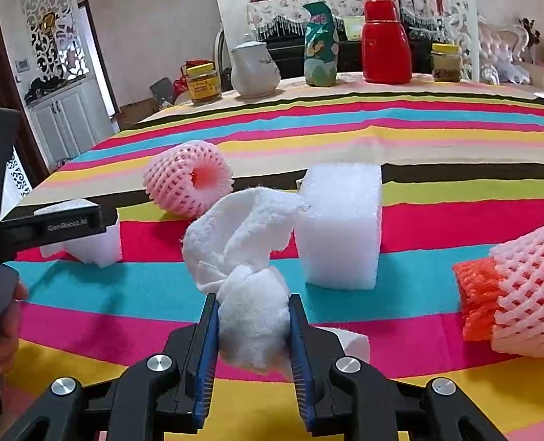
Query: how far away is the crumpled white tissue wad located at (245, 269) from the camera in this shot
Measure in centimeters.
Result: 11.8 cm or so.
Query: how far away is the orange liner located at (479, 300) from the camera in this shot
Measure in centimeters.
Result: 13.5 cm or so.
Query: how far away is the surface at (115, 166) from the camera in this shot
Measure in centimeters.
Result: 51.7 cm or so.
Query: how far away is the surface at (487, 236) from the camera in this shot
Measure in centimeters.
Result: 22.6 cm or so.
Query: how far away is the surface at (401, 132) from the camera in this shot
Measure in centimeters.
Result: 43.6 cm or so.
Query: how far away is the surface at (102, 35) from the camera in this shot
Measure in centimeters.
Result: 320.3 cm or so.
